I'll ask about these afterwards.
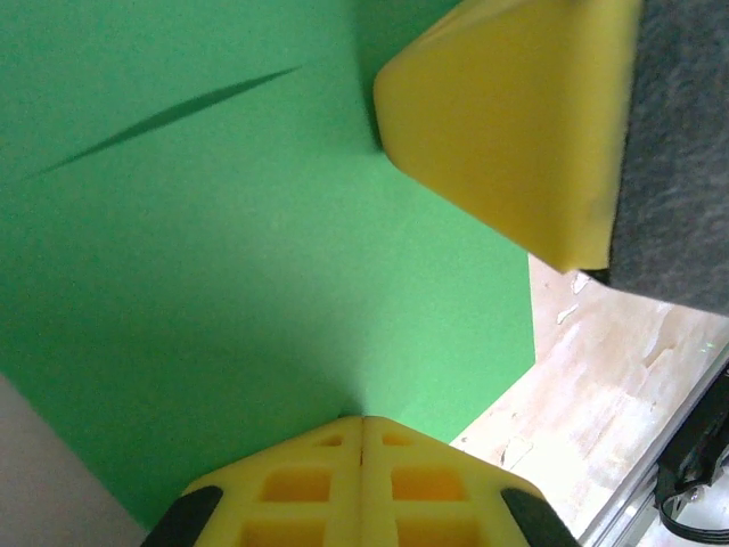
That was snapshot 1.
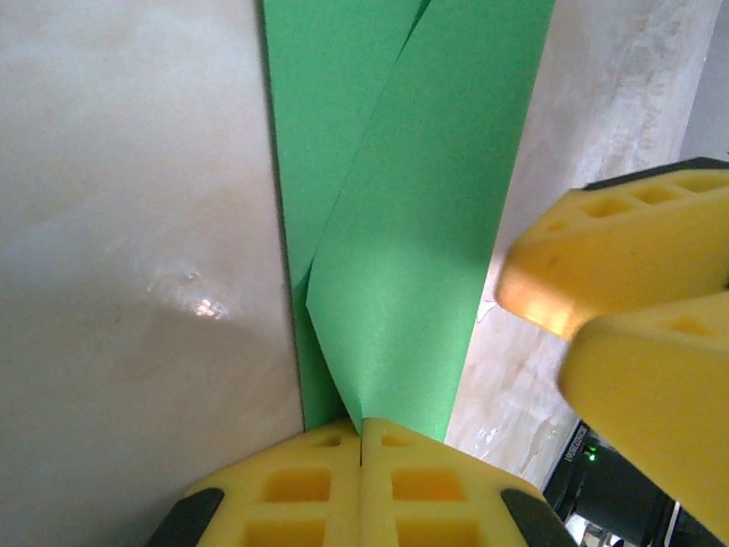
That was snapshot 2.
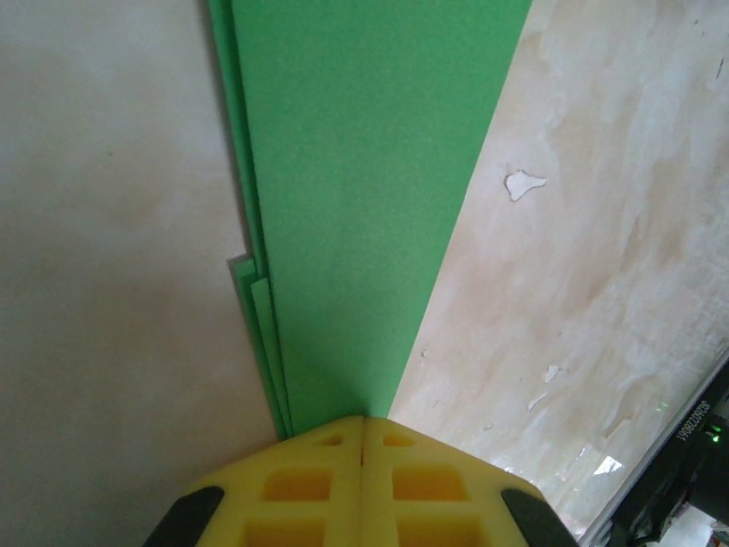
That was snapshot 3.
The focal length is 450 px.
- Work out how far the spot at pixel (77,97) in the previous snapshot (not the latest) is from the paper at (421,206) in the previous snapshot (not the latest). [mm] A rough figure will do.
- around 61 millimeters
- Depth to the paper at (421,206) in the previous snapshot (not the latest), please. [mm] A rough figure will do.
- around 89 millimeters
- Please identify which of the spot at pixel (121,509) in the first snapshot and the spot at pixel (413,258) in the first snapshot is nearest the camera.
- the spot at pixel (121,509) in the first snapshot
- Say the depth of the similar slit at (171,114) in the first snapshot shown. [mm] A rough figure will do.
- around 56 millimeters
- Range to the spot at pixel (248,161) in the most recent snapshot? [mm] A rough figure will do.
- around 61 millimeters
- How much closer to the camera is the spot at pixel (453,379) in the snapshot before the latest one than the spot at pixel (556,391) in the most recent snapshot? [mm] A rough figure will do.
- 36 millimeters
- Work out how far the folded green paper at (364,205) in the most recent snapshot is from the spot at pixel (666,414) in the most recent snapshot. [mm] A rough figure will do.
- around 288 millimeters
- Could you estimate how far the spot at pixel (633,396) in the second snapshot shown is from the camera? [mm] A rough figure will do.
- around 65 millimeters
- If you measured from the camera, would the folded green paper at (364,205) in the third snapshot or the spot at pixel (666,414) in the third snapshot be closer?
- the folded green paper at (364,205) in the third snapshot
